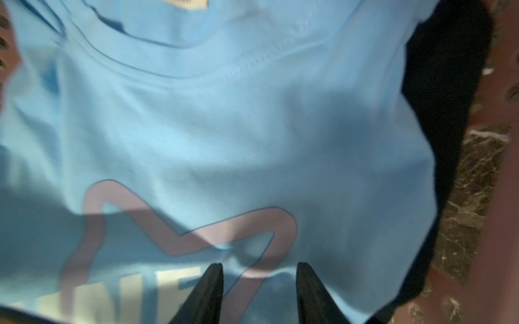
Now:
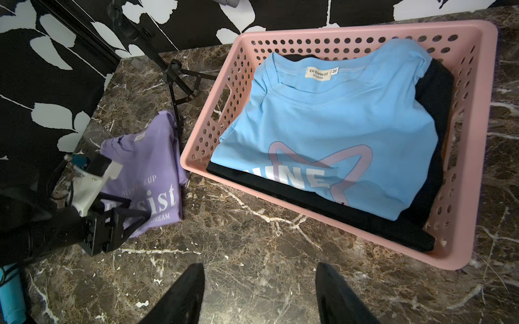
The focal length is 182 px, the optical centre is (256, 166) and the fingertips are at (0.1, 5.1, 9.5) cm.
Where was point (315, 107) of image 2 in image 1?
[181, 87]
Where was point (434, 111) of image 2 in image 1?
[437, 127]
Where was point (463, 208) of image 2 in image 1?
out of view
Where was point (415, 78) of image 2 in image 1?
[410, 25]
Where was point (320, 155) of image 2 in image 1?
[200, 218]
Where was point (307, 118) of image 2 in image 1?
[165, 116]
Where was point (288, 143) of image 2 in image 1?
[131, 182]
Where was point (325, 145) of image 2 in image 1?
[211, 189]
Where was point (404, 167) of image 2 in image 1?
[364, 275]
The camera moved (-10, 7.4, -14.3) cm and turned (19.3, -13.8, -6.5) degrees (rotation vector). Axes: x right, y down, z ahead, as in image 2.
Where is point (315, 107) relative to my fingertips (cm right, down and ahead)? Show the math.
Same point in image 1: (181, 87)
Lens distortion: small
Without the rotation = (181, 87) rotated by (-19.3, 13.8, 6.5) degrees = (237, 151)
Parallax in x = 237 - 315 = -78 px
Pixels from centre = 237 - 256 = -19 px
Depth = (focal length * move right - pixels from centre * move ahead) / parallax = (182 * (-10) - (-19) * (-14.3)) / (-78) = (-1820 - 271.7) / (-78) = -2091.7 / (-78) = 26.8 cm
Right of the camera ~ 8.6 cm
Down from the camera ~ -8.1 cm
From the fingertips = (right, down, depth) - fingertips = (8.6, -8.1, 26.8) - (0.1, 5.1, 9.5) = (8.5, -13.2, 17.3) cm
Between the fingers? no
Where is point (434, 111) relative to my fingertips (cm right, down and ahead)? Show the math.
Same point in image 1: (437, 127)
Lens distortion: small
Without the rotation = (437, 127) rotated by (-19.3, 13.8, 6.5) degrees = (556, 218)
Parallax in x = 556 - 434 = 122 px
Pixels from centre = 556 - 256 = 300 px
Depth = (focal length * move right - pixels from centre * move ahead) / parallax = (182 * (-10) - 300 * (-14.3)) / 122 = (-1820 - (-4290)) / 122 = 2470 / 122 = 20.2 cm
Right of the camera ~ 19.8 cm
Down from the camera ~ -5.7 cm
From the fingertips = (right, down, depth) - fingertips = (19.8, -5.7, 20.2) - (0.1, 5.1, 9.5) = (19.7, -10.8, 10.7) cm
Between the fingers? no
